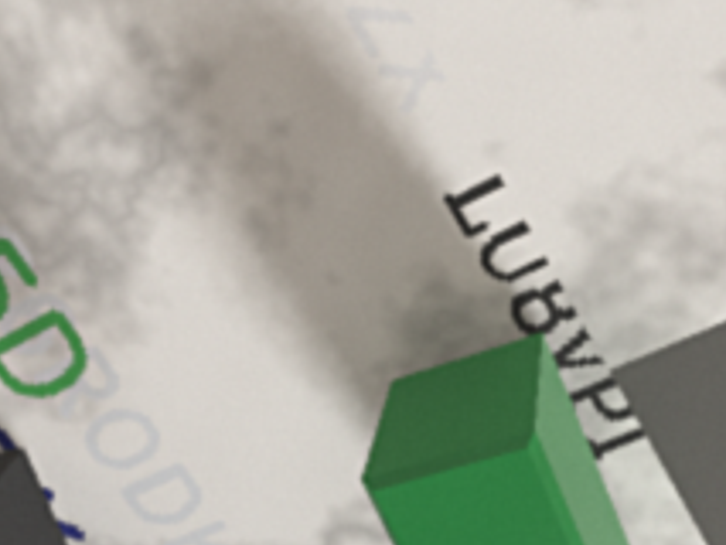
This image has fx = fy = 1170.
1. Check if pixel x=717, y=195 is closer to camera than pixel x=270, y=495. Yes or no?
Yes.
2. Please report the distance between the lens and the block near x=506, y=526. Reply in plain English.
Roughly 12.4 cm from the viewpoint.
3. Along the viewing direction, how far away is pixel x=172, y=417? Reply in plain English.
I'd say 15.6 cm.
